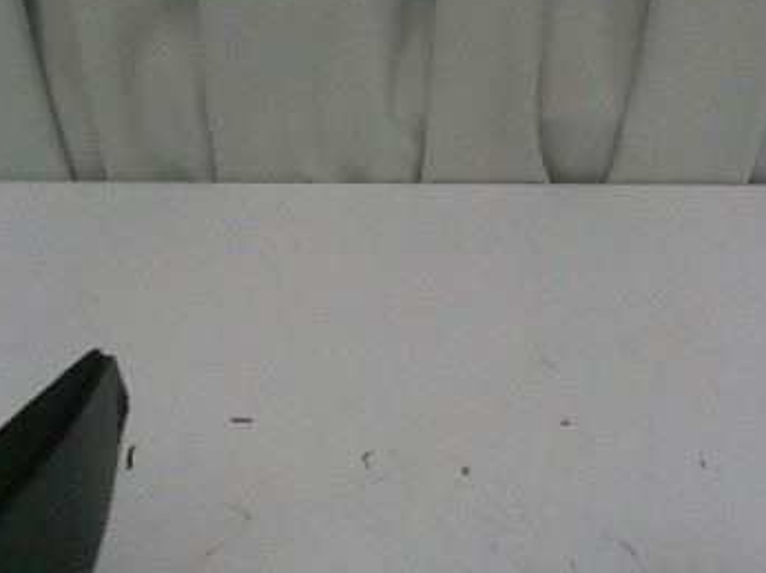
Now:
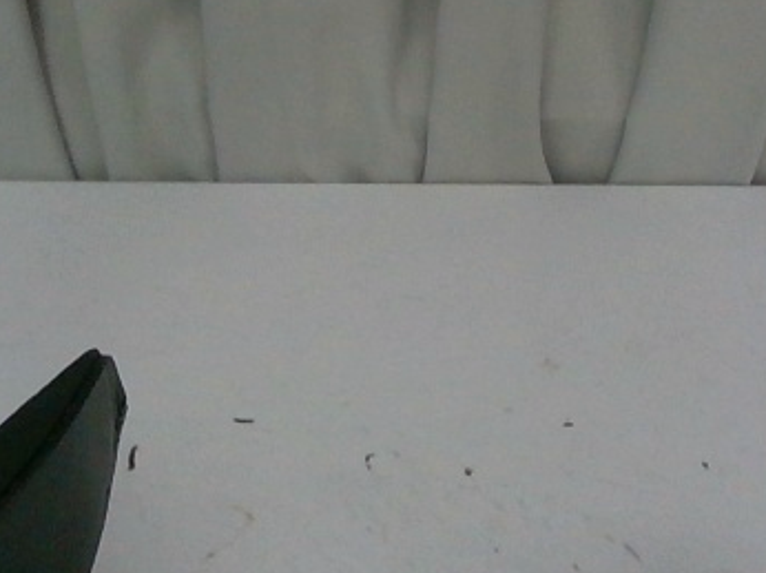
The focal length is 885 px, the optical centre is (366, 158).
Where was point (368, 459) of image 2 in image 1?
[366, 457]
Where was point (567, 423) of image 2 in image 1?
[565, 422]
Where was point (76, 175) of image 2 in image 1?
[74, 176]
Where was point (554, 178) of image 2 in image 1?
[552, 177]
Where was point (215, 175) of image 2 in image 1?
[213, 176]
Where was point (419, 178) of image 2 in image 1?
[417, 178]
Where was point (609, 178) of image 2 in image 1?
[607, 177]
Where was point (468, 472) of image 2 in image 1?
[465, 470]
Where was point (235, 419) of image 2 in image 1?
[233, 418]
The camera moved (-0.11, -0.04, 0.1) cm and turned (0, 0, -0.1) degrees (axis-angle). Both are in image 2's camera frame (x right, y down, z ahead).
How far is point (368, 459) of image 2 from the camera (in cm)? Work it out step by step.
Match in image 1: (366, 457)
Lens distortion: small
With the camera's turn undone = (366, 457) rotated by (0, 0, 0.1) degrees = (365, 457)
Shift in x = 365 - 368 = -3 px, too small to triangulate
Estimated depth ≈ 41.3 cm
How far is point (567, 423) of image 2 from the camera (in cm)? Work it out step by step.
Match in image 1: (565, 422)
Lens distortion: small
With the camera's turn undone = (565, 422) rotated by (0, 0, 0.1) degrees = (565, 422)
Shift in x = 565 - 567 = -2 px, too small to triangulate
Estimated depth ≈ 43.2 cm
